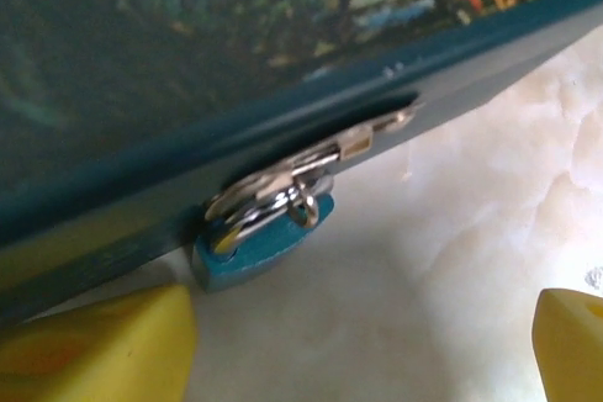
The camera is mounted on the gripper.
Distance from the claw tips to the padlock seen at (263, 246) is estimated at 2.4 cm.
